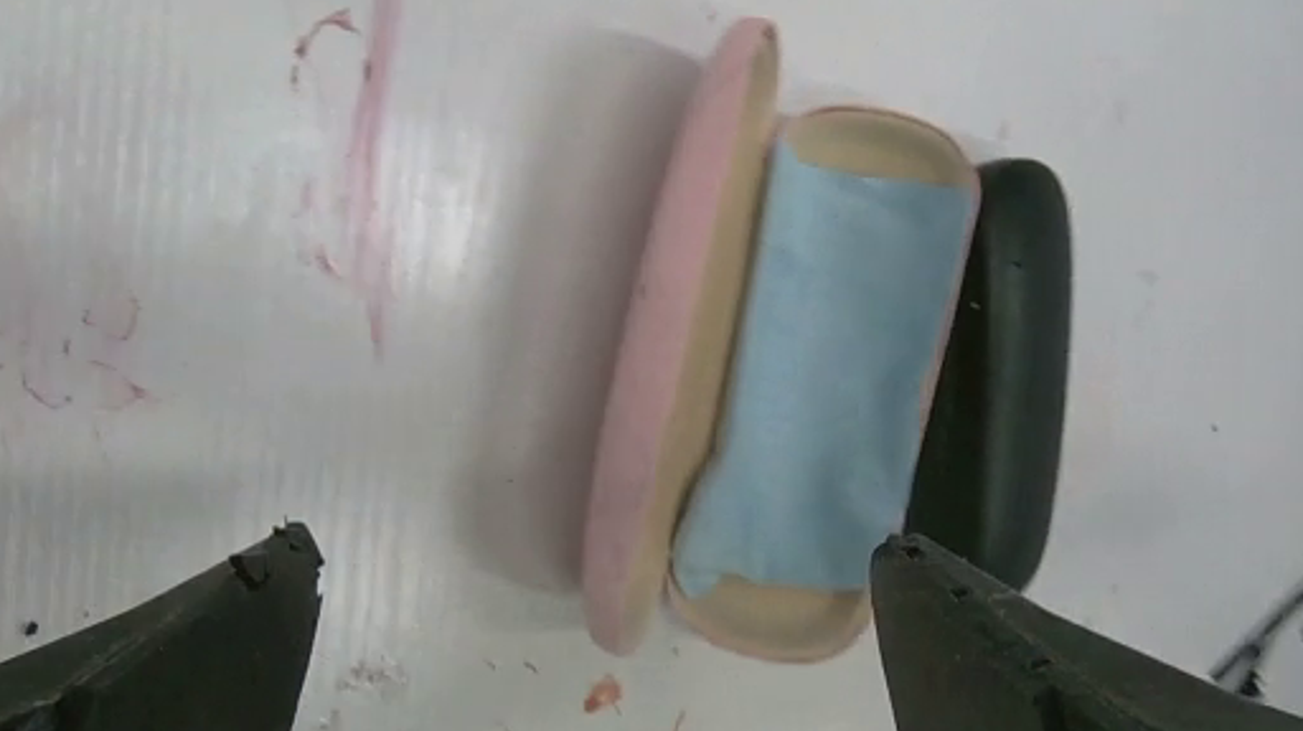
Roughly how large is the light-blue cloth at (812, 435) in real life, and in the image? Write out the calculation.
Actual size ~ 12.3 cm
Endpoints: (775, 585), (877, 179)
Size in the image = sqrt((877 - 775)**2 + (585 - 179)**2) = 419 px
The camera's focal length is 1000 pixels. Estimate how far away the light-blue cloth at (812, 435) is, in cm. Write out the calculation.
Depth = focal length * actual size / size in the image = 1000 * 12.3 / 419 = 29.4 cm
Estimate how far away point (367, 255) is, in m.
0.226
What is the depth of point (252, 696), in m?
0.123
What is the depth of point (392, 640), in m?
0.245
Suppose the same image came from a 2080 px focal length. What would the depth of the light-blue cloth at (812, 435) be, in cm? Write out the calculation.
Depth = focal length * actual size / size in the image = 2080 * 12.3 / 419 = 61.1 cm
